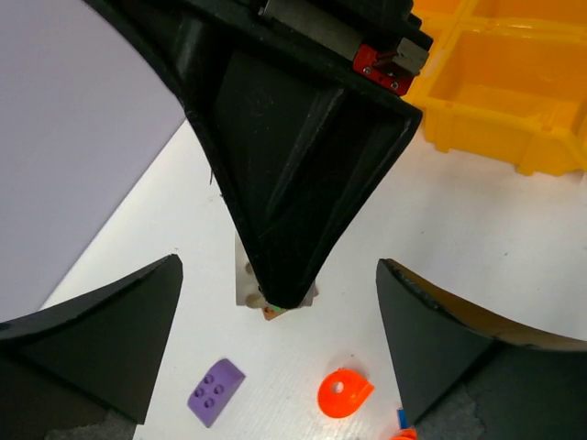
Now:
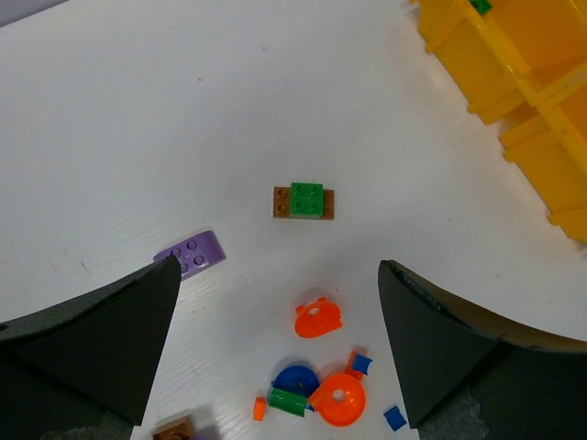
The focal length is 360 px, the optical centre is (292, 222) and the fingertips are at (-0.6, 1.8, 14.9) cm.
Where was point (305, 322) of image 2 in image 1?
[333, 401]
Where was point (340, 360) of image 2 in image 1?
[392, 425]
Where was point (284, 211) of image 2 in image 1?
[271, 311]
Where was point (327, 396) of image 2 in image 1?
out of view
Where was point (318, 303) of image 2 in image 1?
[337, 376]
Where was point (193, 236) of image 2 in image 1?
[208, 371]
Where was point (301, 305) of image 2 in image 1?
[323, 387]
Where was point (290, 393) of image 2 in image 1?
out of view
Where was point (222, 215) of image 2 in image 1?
[228, 341]
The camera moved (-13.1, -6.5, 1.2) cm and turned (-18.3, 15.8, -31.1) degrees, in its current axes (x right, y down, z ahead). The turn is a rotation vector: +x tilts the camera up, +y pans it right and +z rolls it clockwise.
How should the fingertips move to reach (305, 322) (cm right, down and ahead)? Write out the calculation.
Match in image 1: (333, 401)
Lens distortion: small
Without the rotation = (333, 401) rotated by (18.3, -15.8, 31.1) degrees = (174, 252)
Parallax in x = 174 - 305 = -131 px
Pixels from centre = 174 - 292 = -118 px
Depth = (focal length · move right - pixels from centre · move ahead) / parallax = (360 · (-13.1) - (-118) · 1.2) / (-131) = (-4716 - (-141.6)) / (-131) = -4574.4 / (-131) = 34.9 cm
Right of the camera = (x - centre x) · depth / focal length = (305 - 292) · 34.9 / 360 = 1.3 cm
Down from the camera = (y - centre y) · depth / focal length = (322 - 222) · 34.9 / 360 = 9.7 cm
From the fingertips = (right, down, depth) - fingertips = (1.3, 9.7, 34.9) - (-0.6, 1.8, 14.9) = (1.9, 7.9, 20.0) cm
Would closing now pinch that exact spot? no
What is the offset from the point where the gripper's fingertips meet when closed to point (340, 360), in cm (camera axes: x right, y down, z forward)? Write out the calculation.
Match in image 1: (392, 425)
Lens distortion: small
Without the rotation = (392, 425) rotated by (18.3, -15.8, 31.1) degrees = (213, 291)
Parallax in x = 213 - 340 = -127 px
Pixels from centre = 213 - 292 = -79 px
Depth = (focal length · move right - pixels from centre · move ahead) / parallax = (360 · (-13.1) - (-79) · 1.2) / (-127) = (-4716 - (-94.8)) / (-127) = -4621.2 / (-127) = 36.4 cm
Right of the camera = (x - centre x) · depth / focal length = (340 - 292) · 36.4 / 360 = 4.9 cm
Down from the camera = (y - centre y) · depth / focal length = (360 - 222) · 36.4 / 360 = 14.0 cm
From the fingertips = (right, down, depth) - fingertips = (4.9, 14.0, 36.4) - (-0.6, 1.8, 14.9) = (5.5, 12.2, 21.5) cm
Would closing now pinch that exact spot? no
